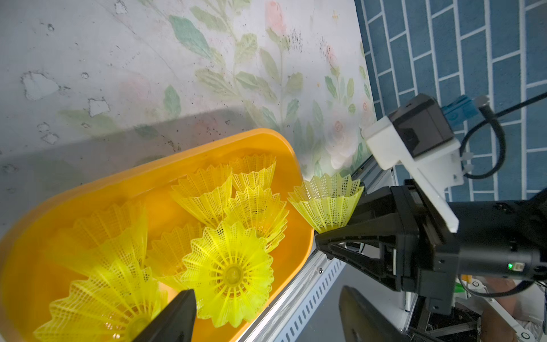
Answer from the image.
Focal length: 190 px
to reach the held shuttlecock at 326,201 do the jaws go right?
Yes.
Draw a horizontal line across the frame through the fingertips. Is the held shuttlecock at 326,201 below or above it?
Above.
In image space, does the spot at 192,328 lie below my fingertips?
Yes.
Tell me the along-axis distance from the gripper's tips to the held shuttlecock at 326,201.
9.7 centimetres.
